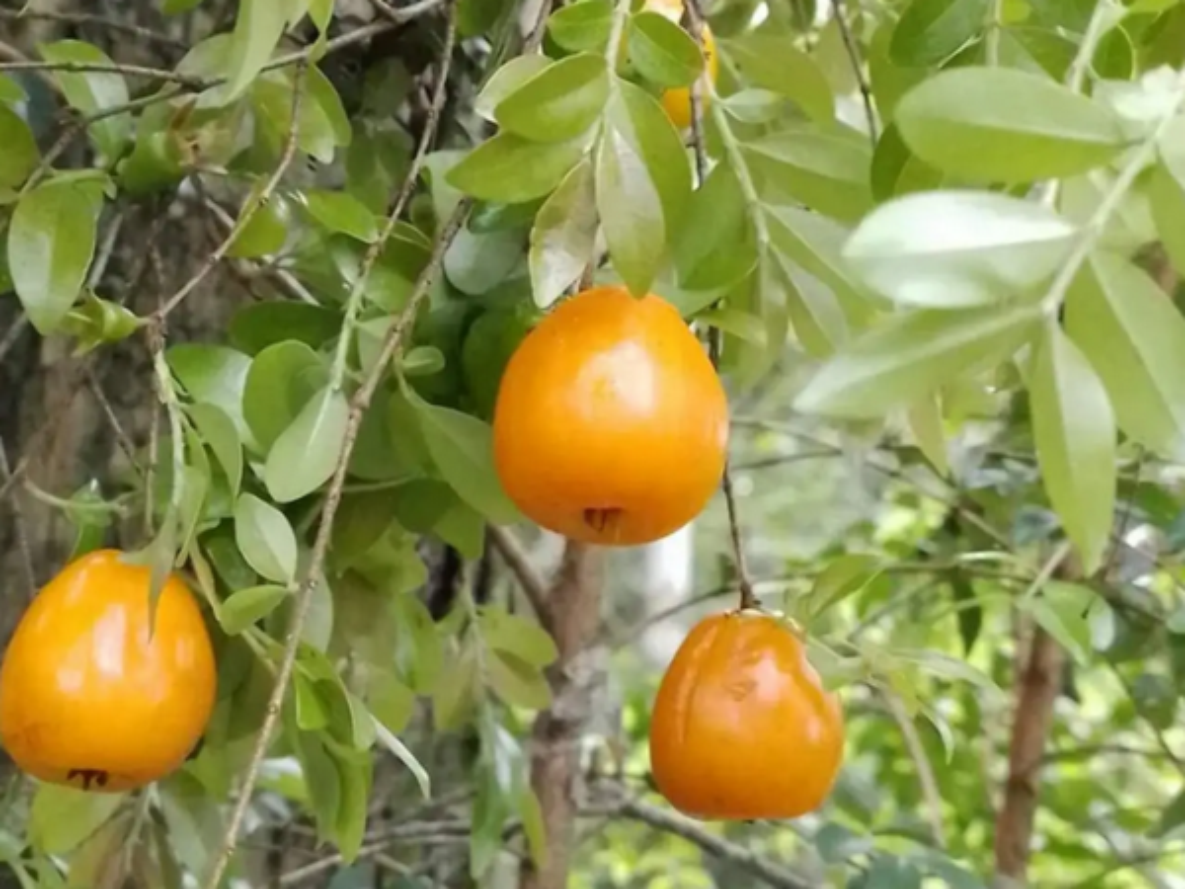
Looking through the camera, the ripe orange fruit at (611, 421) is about fifteen inches away.
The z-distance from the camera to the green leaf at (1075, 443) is thirteen inches.
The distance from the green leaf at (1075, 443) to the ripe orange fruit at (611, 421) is four inches.
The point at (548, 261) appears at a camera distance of sixteen inches.
